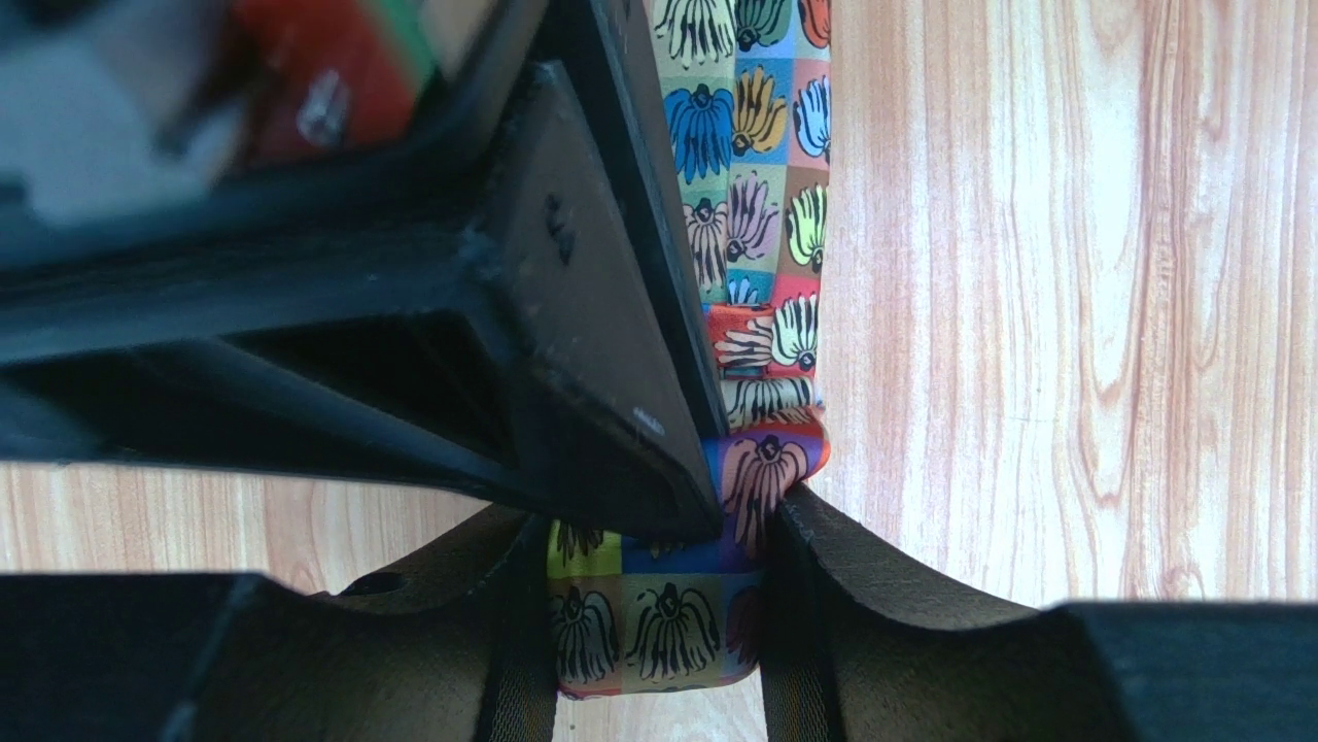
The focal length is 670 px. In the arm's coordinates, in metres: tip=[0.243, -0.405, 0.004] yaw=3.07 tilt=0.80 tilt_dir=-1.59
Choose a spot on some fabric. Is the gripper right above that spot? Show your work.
Fabric: at (656, 604)
Going straight down, the gripper lands at: (664, 462)
Offset right in the image ~ 0.001 m
Offset up in the image ~ -0.014 m
Image right, in the arm's axes = (cos(yaw), sin(yaw)) = (cos(3.07), sin(3.07)) = (-0.997, 0.072)
Image up, in the arm's axes = (-sin(yaw), cos(yaw)) = (-0.072, -0.997)
Move = offset right * image right + offset up * image up = 0.001 * (-0.997, 0.072) + (-0.014) * (-0.072, -0.997) = (0.000, 0.014) m
Target = tip + move = (0.243, -0.405) + (0.000, 0.014) = (0.243, -0.391) m
Length of the move = sqrt(0.000**2 + 0.014**2) = 0.014 m
Lined up (within 0.02 m)? 0.014 < 0.02, so yes
